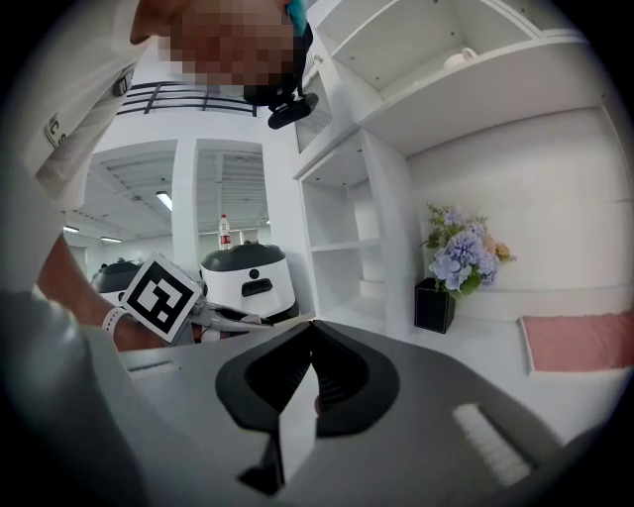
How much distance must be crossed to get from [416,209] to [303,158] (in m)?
0.407

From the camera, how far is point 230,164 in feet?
7.393

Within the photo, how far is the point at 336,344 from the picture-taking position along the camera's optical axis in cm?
7.6

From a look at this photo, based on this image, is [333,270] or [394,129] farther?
[333,270]

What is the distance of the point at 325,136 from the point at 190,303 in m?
0.469

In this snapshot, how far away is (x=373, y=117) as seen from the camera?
255 millimetres

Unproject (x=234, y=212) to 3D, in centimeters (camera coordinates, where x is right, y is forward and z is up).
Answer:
(-230.2, 382.5, 106.4)

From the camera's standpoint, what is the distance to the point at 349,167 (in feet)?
1.530

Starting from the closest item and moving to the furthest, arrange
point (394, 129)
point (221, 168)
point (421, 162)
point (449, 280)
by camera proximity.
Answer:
1. point (449, 280)
2. point (394, 129)
3. point (421, 162)
4. point (221, 168)

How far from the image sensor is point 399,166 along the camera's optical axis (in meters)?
0.373

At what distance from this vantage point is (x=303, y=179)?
0.506 meters

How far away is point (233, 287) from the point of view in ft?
2.513

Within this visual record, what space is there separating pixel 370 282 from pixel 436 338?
0.336 m

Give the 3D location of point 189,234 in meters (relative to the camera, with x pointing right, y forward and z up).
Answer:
(-1.334, 1.296, 0.170)

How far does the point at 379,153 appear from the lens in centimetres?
30.6

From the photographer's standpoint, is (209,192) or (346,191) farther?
(209,192)

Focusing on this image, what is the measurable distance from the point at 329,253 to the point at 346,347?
1.602ft

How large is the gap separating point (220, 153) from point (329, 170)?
225.9cm

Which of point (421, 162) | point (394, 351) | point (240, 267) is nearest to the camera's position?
point (394, 351)

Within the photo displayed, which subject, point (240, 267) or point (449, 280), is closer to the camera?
point (449, 280)

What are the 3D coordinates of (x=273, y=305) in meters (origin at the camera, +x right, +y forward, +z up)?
(-0.261, 0.871, -0.341)

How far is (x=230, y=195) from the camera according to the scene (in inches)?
130.70

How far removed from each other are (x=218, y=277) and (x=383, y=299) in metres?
0.852
